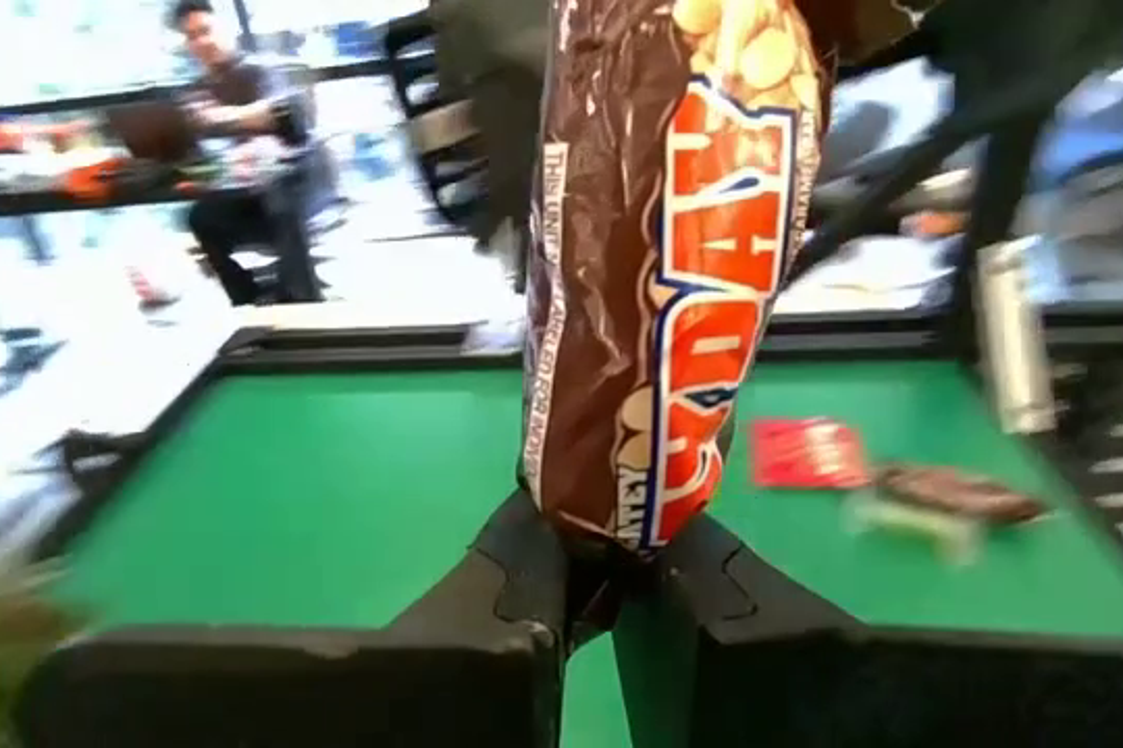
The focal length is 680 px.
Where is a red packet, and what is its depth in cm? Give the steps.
Pixel: (805, 447)
Edges: (751, 452), (862, 452)
Apparent span = 862 − 751 = 111 px
Physical span ≈ 8.0 cm
Depth = focal length × physical span ÷ apparent span = 680 × 8.0 ÷ 111 = 49.0 cm
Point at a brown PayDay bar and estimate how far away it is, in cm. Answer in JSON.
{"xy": [689, 79], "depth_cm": 6.8}
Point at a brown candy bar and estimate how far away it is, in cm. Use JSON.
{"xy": [943, 489], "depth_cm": 44.2}
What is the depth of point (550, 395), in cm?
8.0
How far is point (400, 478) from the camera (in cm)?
53.9
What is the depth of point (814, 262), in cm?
57.8
